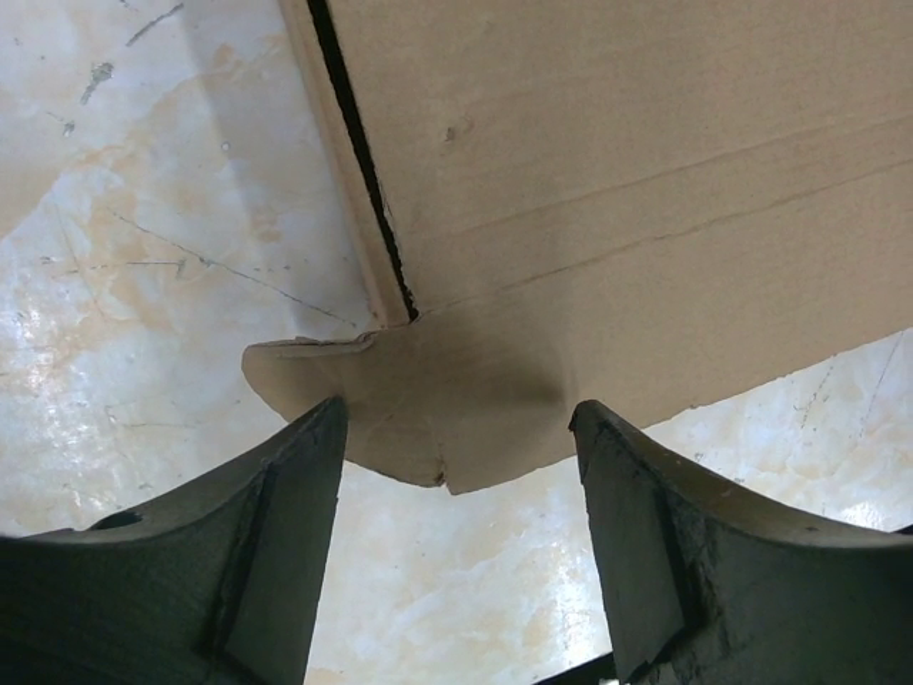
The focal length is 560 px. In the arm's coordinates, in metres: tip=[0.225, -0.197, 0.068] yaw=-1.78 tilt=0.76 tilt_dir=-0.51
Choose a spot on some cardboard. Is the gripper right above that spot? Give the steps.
Cardboard: pixel (645, 207)
Spot straight below the gripper: (467, 415)
Error right in the picture ≈ 0.047 m
Error up in the picture ≈ 0.055 m
Picture right, in the arm's axes = (cos(yaw), sin(yaw)) = (cos(-1.78), sin(-1.78)) = (-0.208, -0.978)
Picture up, in the arm's axes = (-sin(yaw), cos(yaw)) = (0.978, -0.208)
Move = error right * picture right + error up * picture up = 0.047 * (-0.208, -0.978) + 0.055 * (0.978, -0.208) = (0.044, -0.057) m
Target = tip + move = (0.225, -0.197) + (0.044, -0.057) = (0.269, -0.254) m
Length of the move = sqrt(0.044^2 + (-0.057)^2) = 0.072 m
Lined up (within 0.02 m)? 0.072 >= 0.02, so no
